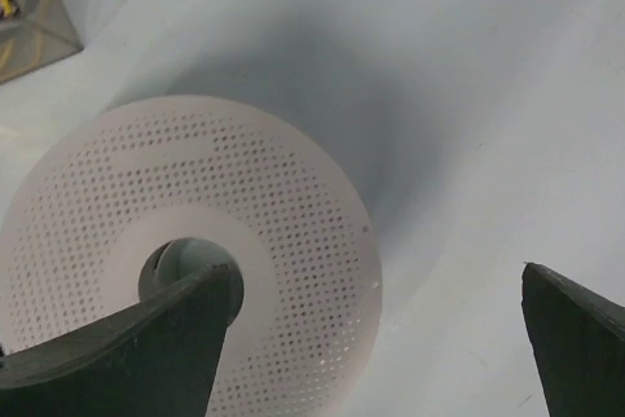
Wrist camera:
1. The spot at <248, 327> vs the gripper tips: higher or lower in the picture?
lower
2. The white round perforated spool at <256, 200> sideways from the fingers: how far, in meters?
0.061 meters to the left
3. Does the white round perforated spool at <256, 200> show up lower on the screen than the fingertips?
no
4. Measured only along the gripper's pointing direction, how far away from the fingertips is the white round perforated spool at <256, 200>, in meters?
about 0.088 meters
